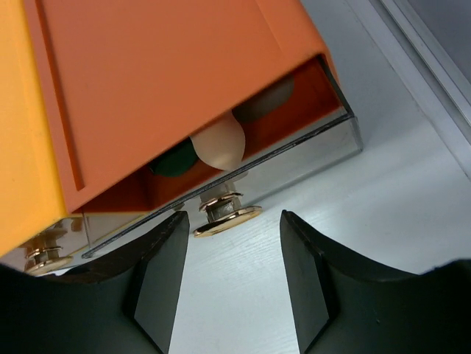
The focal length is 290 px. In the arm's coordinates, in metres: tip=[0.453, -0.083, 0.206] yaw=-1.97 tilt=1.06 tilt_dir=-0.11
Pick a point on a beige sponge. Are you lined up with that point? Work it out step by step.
Beige sponge: pixel (218, 144)
Spot straight below the gripper: (316, 215)
Error right in the image ≈ -0.016 m
Error up in the image ≈ 0.042 m
Image right, in the arm's axes = (cos(yaw), sin(yaw)) = (cos(-1.97), sin(-1.97)) = (-0.389, -0.921)
Image up, in the arm's axes = (-sin(yaw), cos(yaw)) = (0.921, -0.389)
Move = error right × image right + error up × image up = -0.016 × (-0.389, -0.921) + 0.042 × (0.921, -0.389) = (0.045, -0.002) m
New position = tip + move = (0.453, -0.083) + (0.045, -0.002) = (0.498, -0.085) m
Distance to move = √(0.045² + (-0.002)²) = 0.045 m
Lined up (within 0.02 m)? 0.045 ≥ 0.02, so no
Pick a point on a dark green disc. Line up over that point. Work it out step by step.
Dark green disc: pixel (174, 159)
Spot straight below the gripper: (316, 215)
Error right in the image ≈ -0.059 m
Error up in the image ≈ 0.039 m
Image right, in the arm's axes = (cos(yaw), sin(yaw)) = (cos(-1.97), sin(-1.97)) = (-0.389, -0.921)
Image up, in the arm's axes = (-sin(yaw), cos(yaw)) = (0.921, -0.389)
Move = error right × image right + error up × image up = -0.059 × (-0.389, -0.921) + 0.039 × (0.921, -0.389) = (0.059, 0.039) m
New position = tip + move = (0.453, -0.083) + (0.059, 0.039) = (0.512, -0.044) m
Distance to move = √(0.059² + 0.039²) = 0.071 m
Lined up to begin with (within 0.02 m)? 0.071 ≥ 0.02, so no
